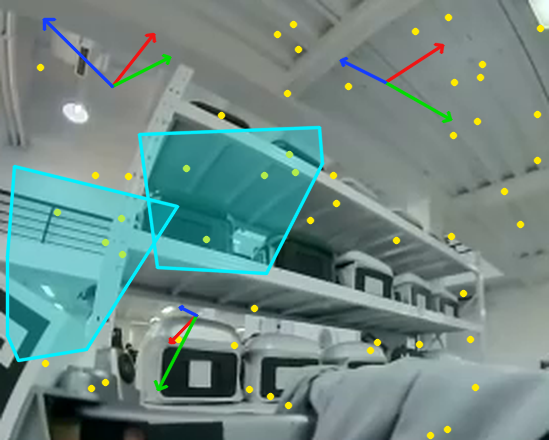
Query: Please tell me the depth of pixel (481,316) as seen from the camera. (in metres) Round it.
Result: About 1.6 m from the camera.
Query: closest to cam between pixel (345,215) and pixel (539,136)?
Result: Should be pixel (345,215).
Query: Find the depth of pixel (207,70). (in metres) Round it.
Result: 1.9 m, roughly.
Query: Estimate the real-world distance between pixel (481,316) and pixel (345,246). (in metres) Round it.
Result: The distance is about 1.0 m.
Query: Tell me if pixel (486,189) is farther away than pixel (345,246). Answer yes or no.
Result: yes
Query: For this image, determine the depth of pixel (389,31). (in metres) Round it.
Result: It's roughly 1.6 m from the lens.
